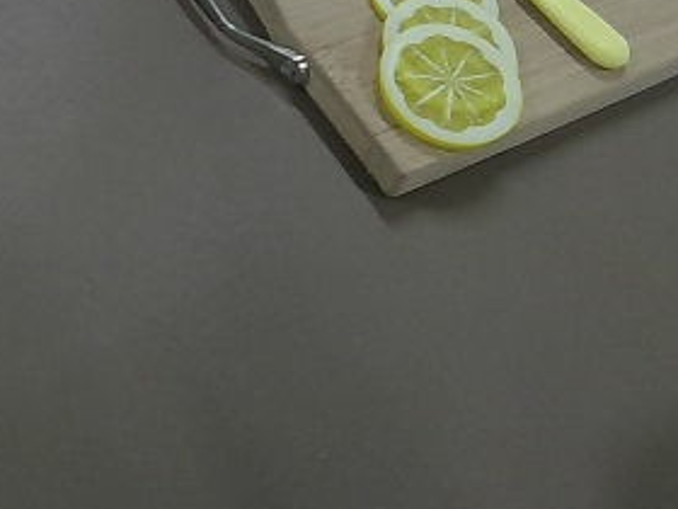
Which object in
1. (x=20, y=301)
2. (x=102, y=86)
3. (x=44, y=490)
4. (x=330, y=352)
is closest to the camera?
(x=44, y=490)

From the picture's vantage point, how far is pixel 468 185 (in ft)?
1.477

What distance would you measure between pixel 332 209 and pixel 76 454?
136mm

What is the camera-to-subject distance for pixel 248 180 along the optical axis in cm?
41.8

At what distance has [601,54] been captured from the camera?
48.1 cm

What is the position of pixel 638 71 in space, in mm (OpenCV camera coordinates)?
(127, -79, 492)

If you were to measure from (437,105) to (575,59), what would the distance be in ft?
0.270

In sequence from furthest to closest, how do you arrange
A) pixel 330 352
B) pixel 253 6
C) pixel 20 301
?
pixel 253 6, pixel 330 352, pixel 20 301

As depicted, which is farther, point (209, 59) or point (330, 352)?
point (209, 59)

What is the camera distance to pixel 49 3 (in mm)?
435

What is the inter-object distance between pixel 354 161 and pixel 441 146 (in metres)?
0.034

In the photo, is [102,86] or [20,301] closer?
[20,301]

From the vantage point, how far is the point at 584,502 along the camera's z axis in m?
0.390

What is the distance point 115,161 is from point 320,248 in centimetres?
8.1

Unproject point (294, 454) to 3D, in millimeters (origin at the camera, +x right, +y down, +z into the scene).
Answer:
(-15, 63, 365)

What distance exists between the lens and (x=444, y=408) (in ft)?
1.286

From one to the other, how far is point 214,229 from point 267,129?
0.054 m

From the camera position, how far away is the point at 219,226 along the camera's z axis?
1.322 feet

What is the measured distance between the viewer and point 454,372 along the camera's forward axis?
1.316 feet

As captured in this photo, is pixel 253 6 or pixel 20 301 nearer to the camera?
pixel 20 301

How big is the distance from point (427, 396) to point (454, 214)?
8.0 cm

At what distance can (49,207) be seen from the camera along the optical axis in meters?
0.385

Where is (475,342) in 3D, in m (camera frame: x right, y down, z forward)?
(0.048, 0.031, 0.410)
